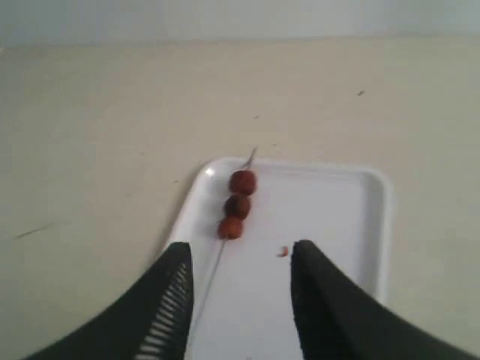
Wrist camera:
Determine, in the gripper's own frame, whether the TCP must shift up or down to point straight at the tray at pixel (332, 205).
Down.
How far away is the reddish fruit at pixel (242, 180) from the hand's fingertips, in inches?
Roughly 9.5 inches.
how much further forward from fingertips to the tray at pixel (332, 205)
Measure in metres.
Roughly 0.209 metres.
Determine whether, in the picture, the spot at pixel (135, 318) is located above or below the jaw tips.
Below.
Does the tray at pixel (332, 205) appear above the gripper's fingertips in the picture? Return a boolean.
True.
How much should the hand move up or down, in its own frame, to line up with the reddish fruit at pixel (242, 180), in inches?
Down: 2.6 inches.
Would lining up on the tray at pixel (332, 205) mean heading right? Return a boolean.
True
